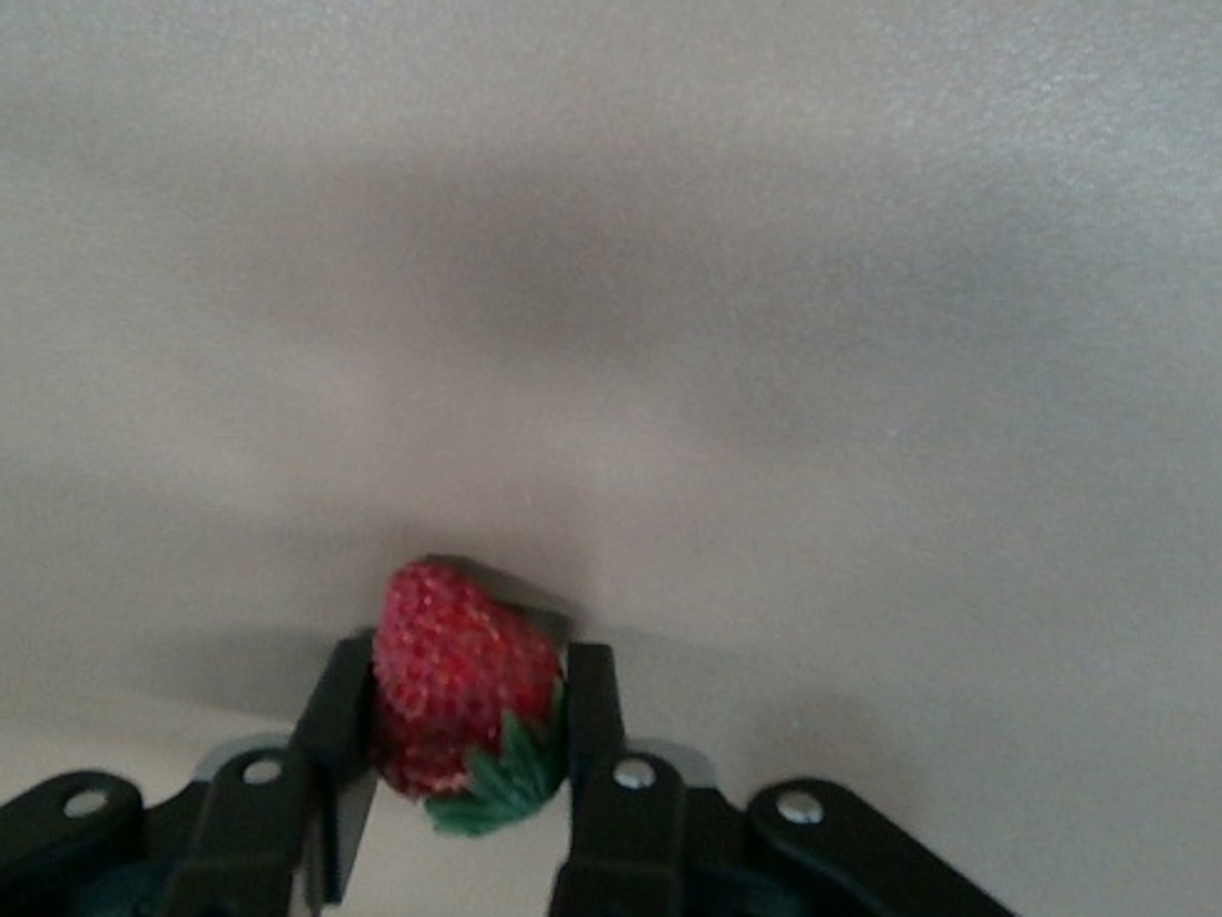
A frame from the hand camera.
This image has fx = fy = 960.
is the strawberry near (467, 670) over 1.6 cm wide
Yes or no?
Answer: yes
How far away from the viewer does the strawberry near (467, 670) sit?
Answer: 13.5 cm
